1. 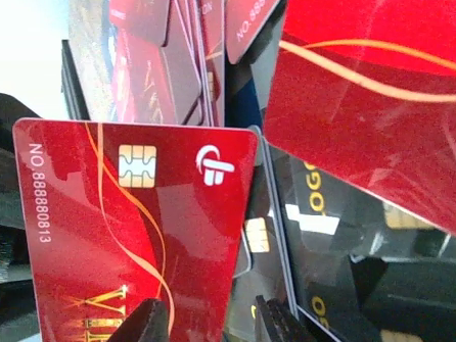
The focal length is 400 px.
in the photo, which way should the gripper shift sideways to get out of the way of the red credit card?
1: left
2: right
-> 2
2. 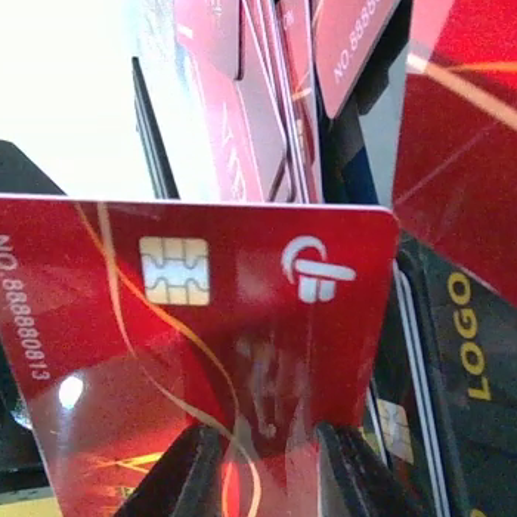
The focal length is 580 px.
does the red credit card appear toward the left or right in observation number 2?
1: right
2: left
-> 2
